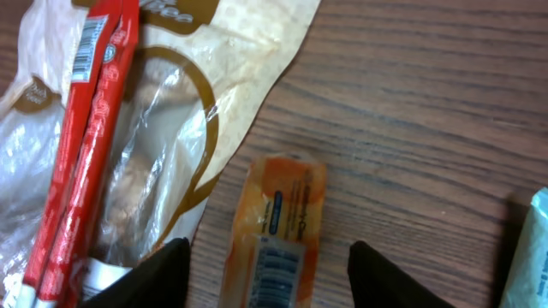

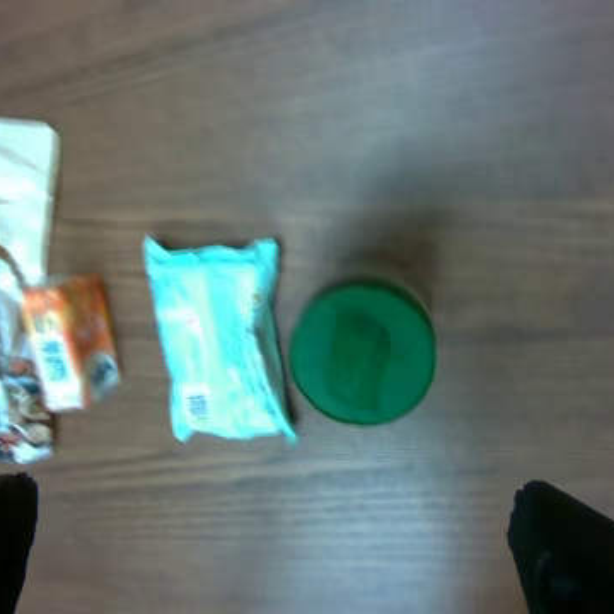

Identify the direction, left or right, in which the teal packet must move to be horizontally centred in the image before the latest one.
left
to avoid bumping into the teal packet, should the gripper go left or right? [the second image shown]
right
